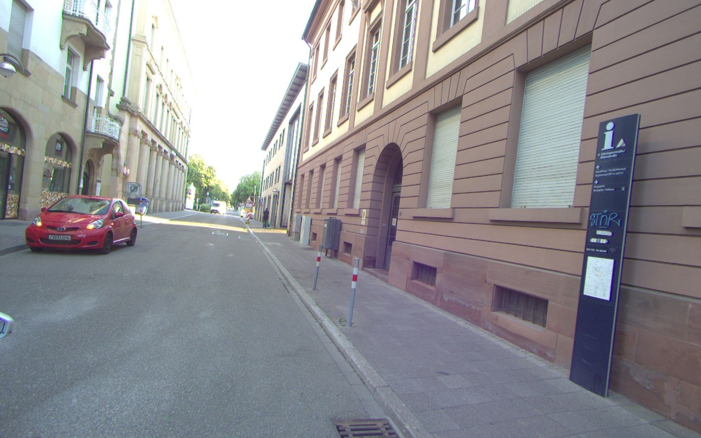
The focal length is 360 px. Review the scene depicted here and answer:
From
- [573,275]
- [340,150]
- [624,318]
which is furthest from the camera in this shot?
[340,150]

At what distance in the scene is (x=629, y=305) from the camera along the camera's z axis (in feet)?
12.4

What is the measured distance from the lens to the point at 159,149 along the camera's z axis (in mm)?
35995

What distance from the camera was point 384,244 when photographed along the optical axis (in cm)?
1136

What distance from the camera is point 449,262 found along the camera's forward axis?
6889mm

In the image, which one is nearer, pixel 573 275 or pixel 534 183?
pixel 573 275

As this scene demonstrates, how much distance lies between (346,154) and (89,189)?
50.0ft

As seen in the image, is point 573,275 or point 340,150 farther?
point 340,150

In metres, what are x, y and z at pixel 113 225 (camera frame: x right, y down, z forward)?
(-6.31, -0.09, 9.53)

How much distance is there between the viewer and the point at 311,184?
2116 centimetres

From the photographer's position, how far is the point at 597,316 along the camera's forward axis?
150 inches

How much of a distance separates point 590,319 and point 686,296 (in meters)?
0.83

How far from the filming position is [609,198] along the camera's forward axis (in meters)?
3.81

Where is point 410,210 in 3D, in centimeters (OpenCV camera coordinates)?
(141, -43, 871)

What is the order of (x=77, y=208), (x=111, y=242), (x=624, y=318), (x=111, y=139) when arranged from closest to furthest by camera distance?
(x=624, y=318) < (x=111, y=242) < (x=77, y=208) < (x=111, y=139)

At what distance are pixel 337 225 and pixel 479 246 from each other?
318 inches

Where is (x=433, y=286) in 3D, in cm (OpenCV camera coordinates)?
(171, 117, 755)

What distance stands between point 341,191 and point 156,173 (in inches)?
1150

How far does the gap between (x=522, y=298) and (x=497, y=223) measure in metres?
1.19

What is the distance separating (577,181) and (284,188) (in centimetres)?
2986

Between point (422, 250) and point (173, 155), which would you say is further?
point (173, 155)

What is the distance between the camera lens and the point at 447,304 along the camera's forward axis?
679cm

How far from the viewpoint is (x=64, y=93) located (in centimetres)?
1625
